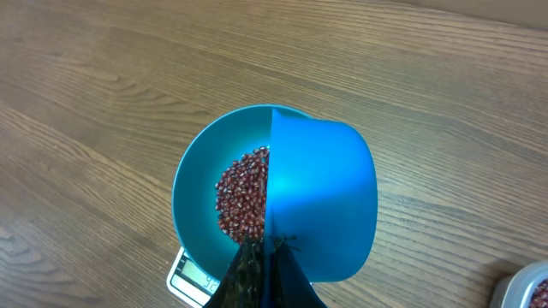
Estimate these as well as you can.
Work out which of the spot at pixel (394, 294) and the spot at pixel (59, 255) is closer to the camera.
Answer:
spot at pixel (394, 294)
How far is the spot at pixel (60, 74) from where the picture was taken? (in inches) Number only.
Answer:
19.4
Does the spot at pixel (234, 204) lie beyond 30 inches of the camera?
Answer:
no
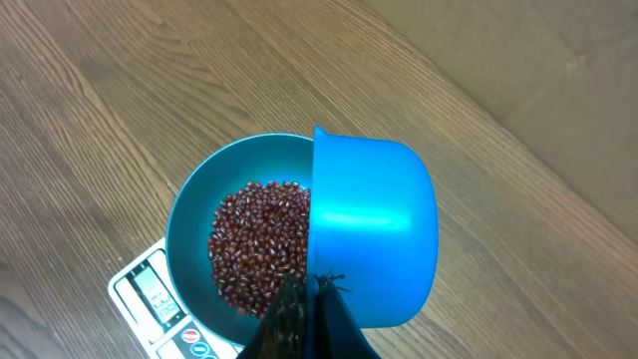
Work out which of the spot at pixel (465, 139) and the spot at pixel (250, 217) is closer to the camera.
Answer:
spot at pixel (250, 217)
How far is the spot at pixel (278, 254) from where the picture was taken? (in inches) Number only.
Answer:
11.4
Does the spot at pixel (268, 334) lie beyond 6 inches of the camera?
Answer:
no
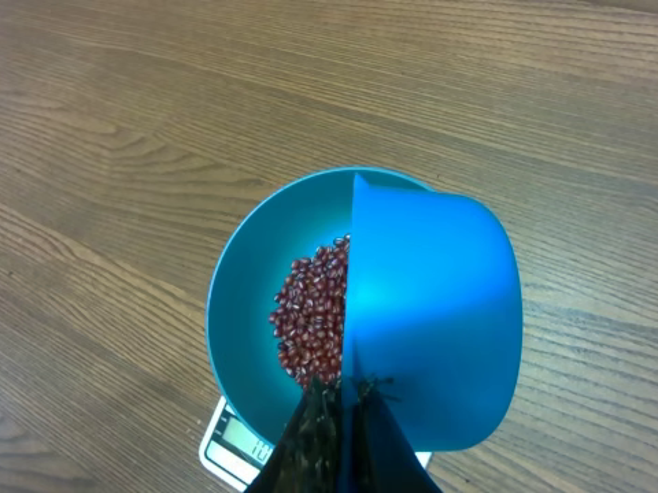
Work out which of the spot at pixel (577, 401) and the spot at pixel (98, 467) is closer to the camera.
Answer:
spot at pixel (577, 401)
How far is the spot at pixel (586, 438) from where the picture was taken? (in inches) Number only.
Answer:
11.2
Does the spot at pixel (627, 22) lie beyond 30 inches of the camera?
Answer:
no
